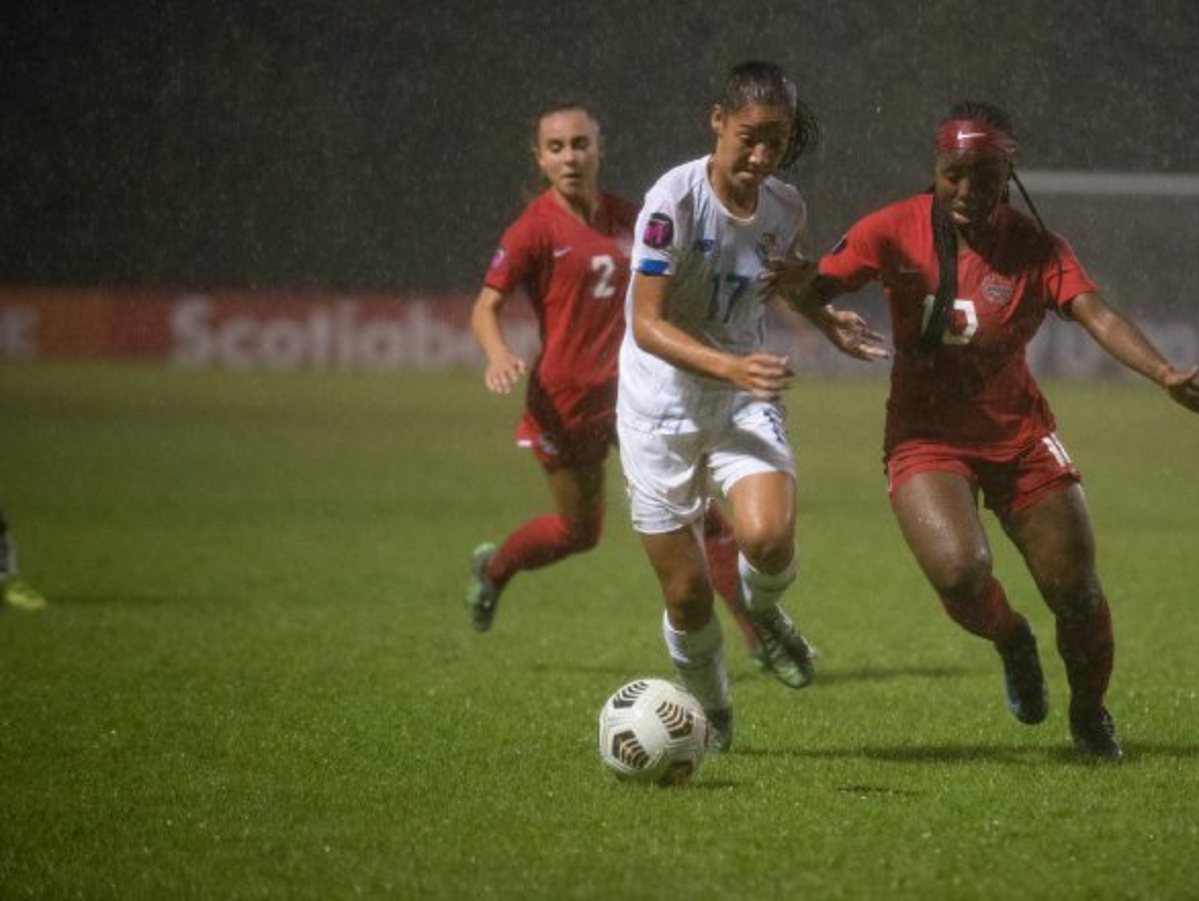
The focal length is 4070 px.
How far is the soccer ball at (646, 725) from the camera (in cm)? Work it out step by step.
Endpoints: (597, 731), (709, 731)
Real size ~ 31.0 cm
Size in the image = 709 - 597 = 112 px
Depth = focal length * real size / size in the image = 4070 * 31.0 / 112 = 1126.5 cm
